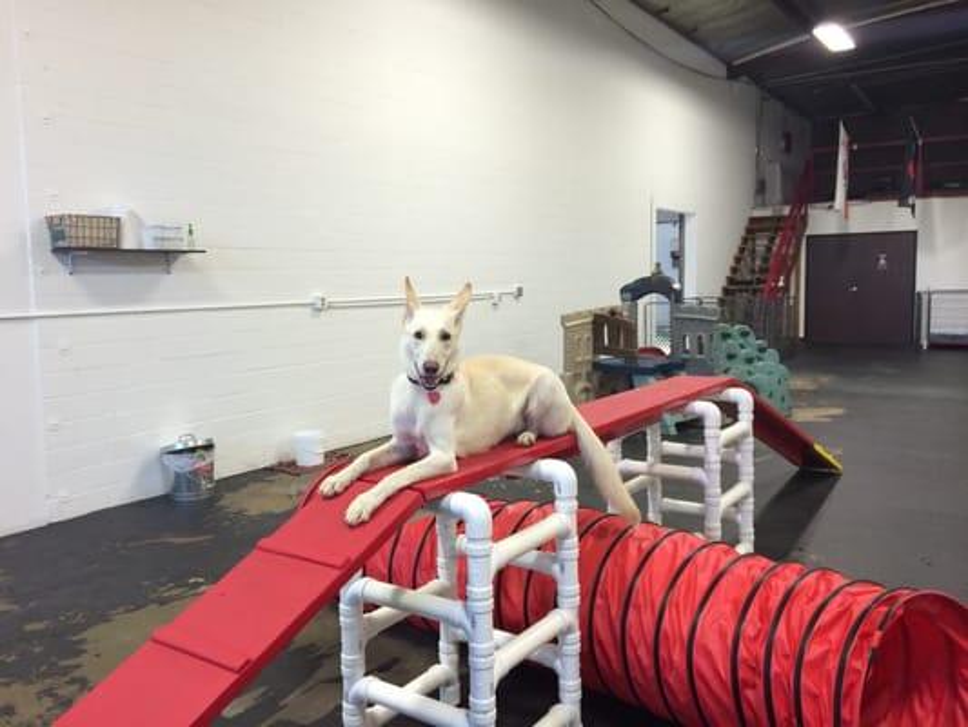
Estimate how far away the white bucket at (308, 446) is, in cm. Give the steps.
Opposite edges: (308, 429), (308, 467)
True span ~ 26.8 cm
Span in pixels = 467 - 429 = 38 px
Focal length ~ 770 px
Depth = focal length * true span / span in pixels = 770 * 26.8 / 38 = 543.1 cm
